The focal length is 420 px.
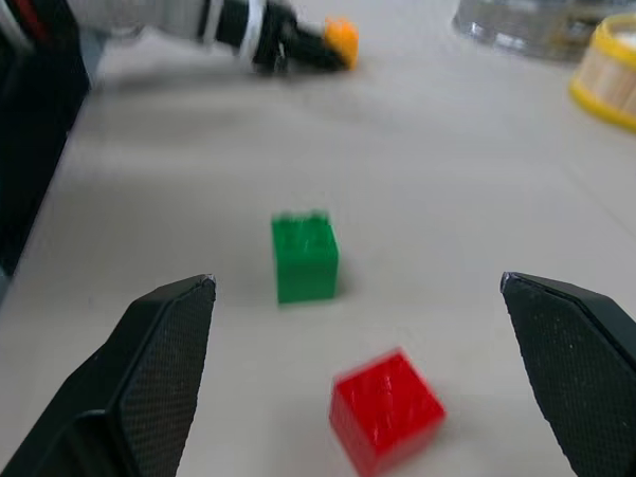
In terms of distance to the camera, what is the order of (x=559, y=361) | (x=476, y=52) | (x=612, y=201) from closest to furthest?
(x=559, y=361)
(x=612, y=201)
(x=476, y=52)

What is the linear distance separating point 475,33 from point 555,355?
556mm

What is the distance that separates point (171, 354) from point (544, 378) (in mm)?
72

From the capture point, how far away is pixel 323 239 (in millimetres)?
198

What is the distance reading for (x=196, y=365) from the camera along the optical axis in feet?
0.286

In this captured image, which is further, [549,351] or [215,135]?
[215,135]

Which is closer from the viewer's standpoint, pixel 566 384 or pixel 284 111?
pixel 566 384

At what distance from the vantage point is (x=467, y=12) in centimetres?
53.9

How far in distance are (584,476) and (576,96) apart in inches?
17.69

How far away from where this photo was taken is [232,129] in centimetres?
33.8

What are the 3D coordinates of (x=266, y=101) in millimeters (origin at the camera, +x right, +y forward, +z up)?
(-46, 376, 124)

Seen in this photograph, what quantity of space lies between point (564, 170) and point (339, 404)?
280 millimetres

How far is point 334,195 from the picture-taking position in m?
0.281

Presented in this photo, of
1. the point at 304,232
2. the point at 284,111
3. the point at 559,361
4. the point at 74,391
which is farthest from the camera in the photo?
the point at 284,111

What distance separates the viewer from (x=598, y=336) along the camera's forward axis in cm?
6.8

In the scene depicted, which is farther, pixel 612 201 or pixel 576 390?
pixel 612 201

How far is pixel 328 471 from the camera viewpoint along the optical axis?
0.521ft

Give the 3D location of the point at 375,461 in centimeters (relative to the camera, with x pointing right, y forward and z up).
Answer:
(1.9, 13.5, -7.2)

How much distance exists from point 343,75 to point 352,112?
8.0 cm

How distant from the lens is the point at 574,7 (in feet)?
1.533

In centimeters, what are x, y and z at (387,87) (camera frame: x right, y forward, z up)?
(6.9, 41.3, 15.0)

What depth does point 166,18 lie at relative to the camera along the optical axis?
354mm

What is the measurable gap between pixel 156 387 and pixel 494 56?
55.2 centimetres
